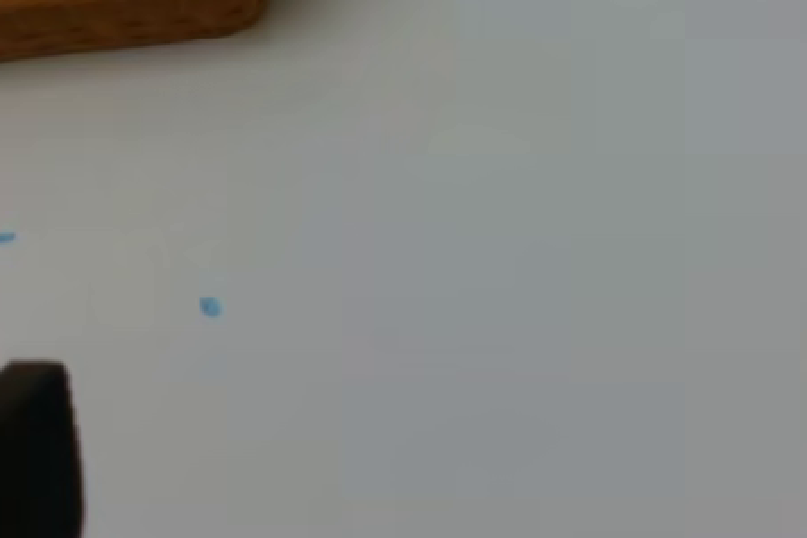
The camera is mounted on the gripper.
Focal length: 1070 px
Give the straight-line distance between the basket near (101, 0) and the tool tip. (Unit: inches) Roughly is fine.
17 inches
